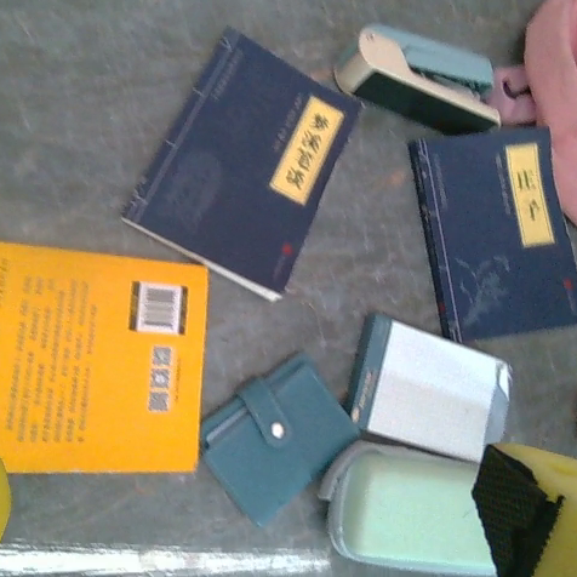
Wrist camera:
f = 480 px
sensor-to-navy book at (232, 187) distance: 361 mm
gripper lateral delta to the navy book at (232, 187): 8 mm to the left
